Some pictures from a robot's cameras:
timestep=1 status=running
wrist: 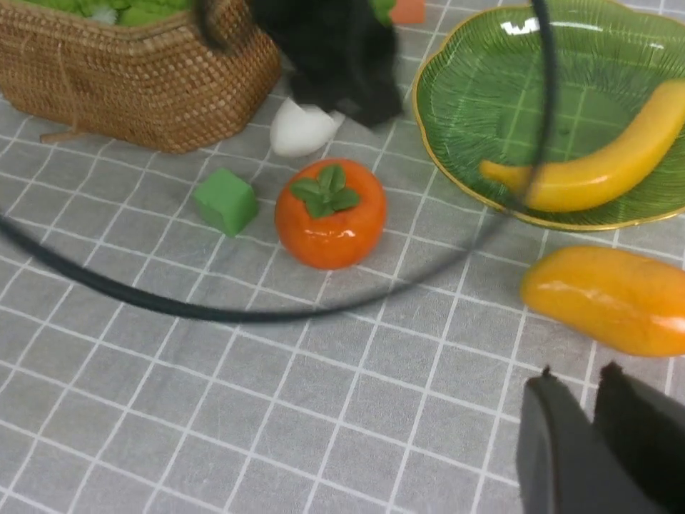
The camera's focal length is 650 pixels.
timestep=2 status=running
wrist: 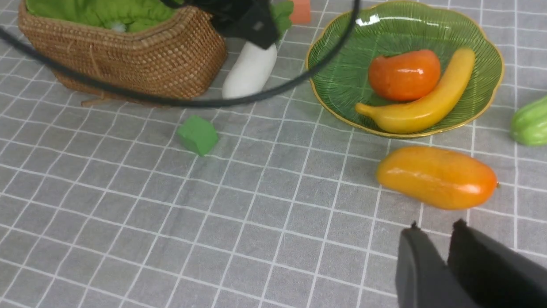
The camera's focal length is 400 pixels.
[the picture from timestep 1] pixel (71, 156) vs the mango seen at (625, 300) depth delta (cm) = 19
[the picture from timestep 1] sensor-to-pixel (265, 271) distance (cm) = 50
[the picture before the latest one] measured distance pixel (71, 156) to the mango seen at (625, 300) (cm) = 48
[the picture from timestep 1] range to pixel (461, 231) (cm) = 51
